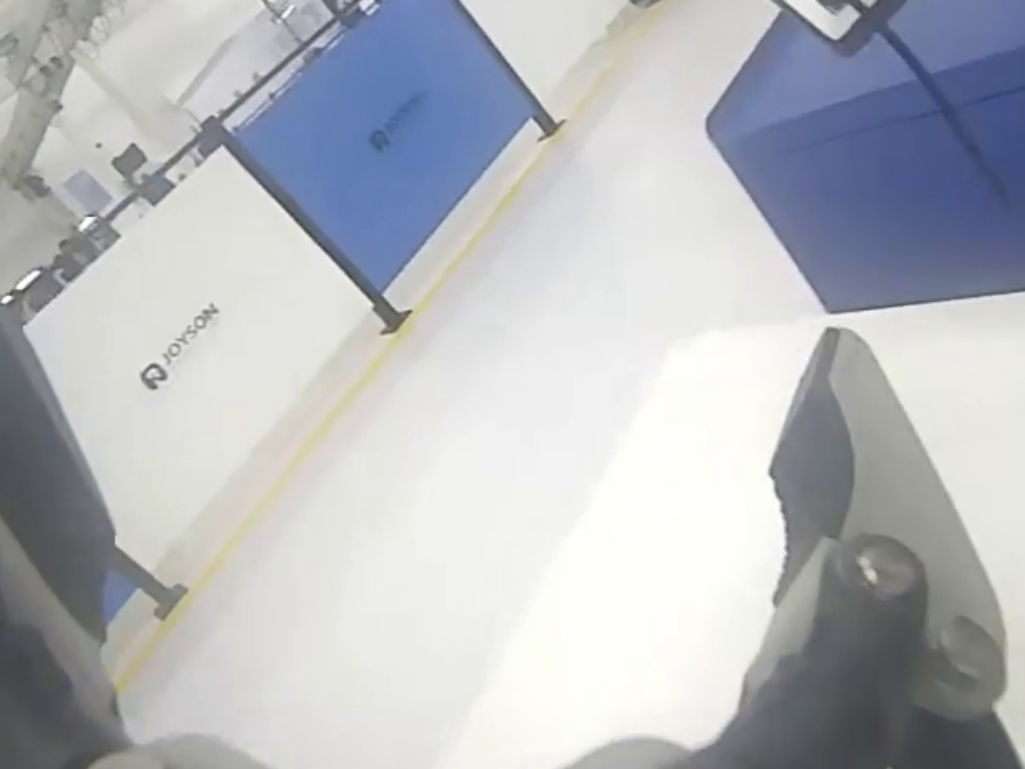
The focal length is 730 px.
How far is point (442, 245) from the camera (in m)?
3.101
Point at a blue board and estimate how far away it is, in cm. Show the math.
Position in the image: (395, 120)
Edge pixels: (328, 49), (466, 192)
Span in pixels = √((466 − 328)² + (192 − 49)²) = 199 px
Physical span ≈ 79.7 cm
Depth = focal length × physical span ÷ span in pixels = 730 × 79.7 ÷ 199 = 292.4 cm
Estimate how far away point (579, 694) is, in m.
0.505
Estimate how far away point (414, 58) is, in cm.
303.5
